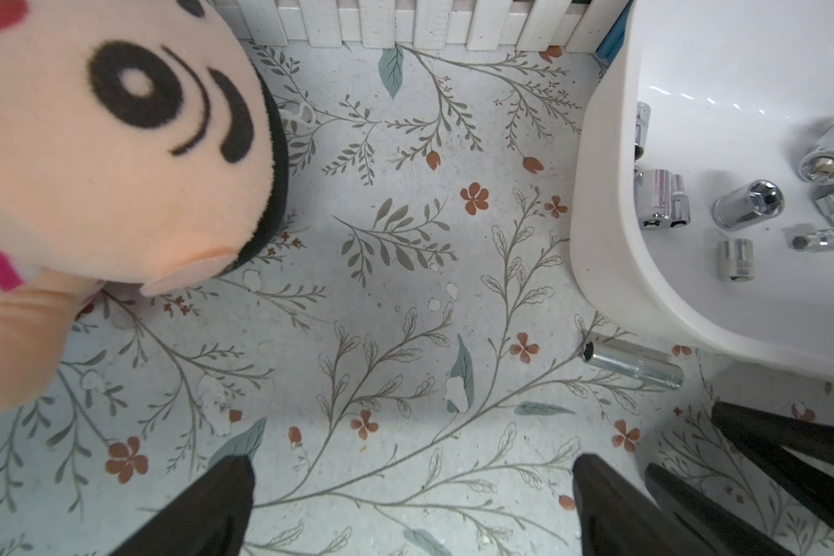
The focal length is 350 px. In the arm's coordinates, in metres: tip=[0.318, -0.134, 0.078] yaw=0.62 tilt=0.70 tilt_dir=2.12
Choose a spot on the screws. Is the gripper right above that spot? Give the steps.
Screws: pixel (748, 204)
Where the gripper would land: (412, 425)
Error right in the picture ≈ 0.171 m
Error up in the picture ≈ 0.099 m
Picture right, in the arm's axes = (cos(yaw), sin(yaw)) = (cos(0.62), sin(0.62)) = (0.814, 0.581)
Picture up, in the arm's axes = (-sin(yaw), cos(yaw)) = (-0.581, 0.814)
Move = error right * picture right + error up * picture up = 0.171 * (0.814, 0.581) + 0.099 * (-0.581, 0.814) = (0.082, 0.180) m
New position = tip + move = (0.318, -0.134) + (0.082, 0.180) = (0.400, 0.046) m
Distance to move = sqrt(0.082^2 + 0.180^2) = 0.198 m
Lined up (within 0.02 m)? 0.198 >= 0.02, so no
